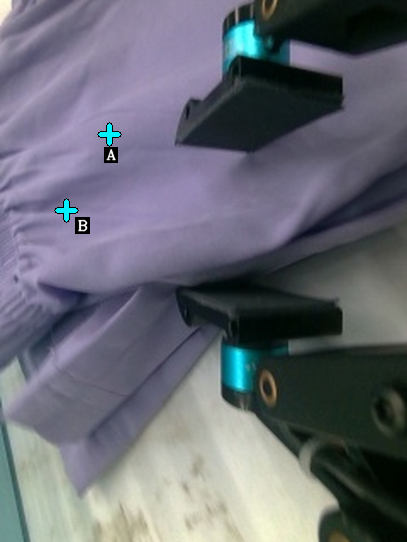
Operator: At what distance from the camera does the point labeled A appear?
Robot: Roughly 11.8 cm
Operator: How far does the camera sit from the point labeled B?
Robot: Roughly 12.5 cm
